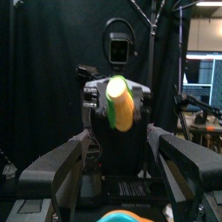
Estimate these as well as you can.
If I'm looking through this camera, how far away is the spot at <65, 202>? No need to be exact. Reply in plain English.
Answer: The spot at <65, 202> sits about 10 centimetres away.
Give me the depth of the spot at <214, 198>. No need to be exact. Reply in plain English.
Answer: It's roughly 7 centimetres from the lens.
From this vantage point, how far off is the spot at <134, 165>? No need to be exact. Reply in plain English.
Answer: About 79 centimetres.
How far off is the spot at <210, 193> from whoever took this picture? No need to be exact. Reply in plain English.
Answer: The depth is 7 centimetres.
